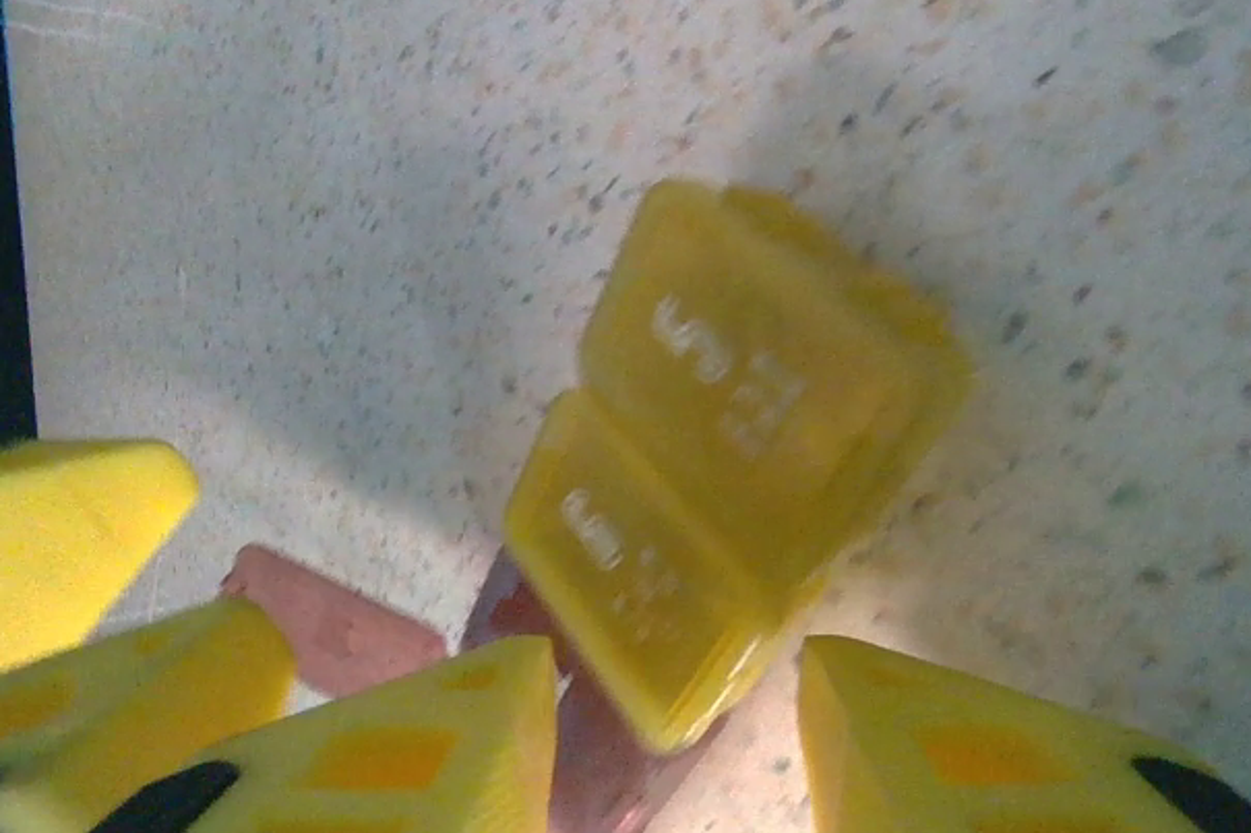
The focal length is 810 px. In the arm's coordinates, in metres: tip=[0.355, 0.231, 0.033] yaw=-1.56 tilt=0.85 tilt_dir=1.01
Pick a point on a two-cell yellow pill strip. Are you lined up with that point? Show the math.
Two-cell yellow pill strip: at (722, 453)
Where the gripper would land if lowered straight down: (676, 676)
Gap right in the picture ≈ 0.008 m
Gap up in the picture ≈ 0.027 m
Picture right, in the arm's axes = (cos(yaw), sin(yaw)) = (cos(-1.56), sin(-1.56)) = (0.011, -1.000)
Picture up, in the arm's axes = (-sin(yaw), cos(yaw)) = (1.000, 0.011)
Move = gap right × picture right + gap up × picture up = 0.008 × (0.011, -1.000) + 0.027 × (1.000, 0.011) = (0.027, -0.008) m
Goal = tip + move = (0.355, 0.231) + (0.027, -0.008) = (0.382, 0.223) m
Distance to move = √(0.027² + (-0.008)²) = 0.028 m
Lined up (within 0.02 m)? 0.028 ≥ 0.02, so no
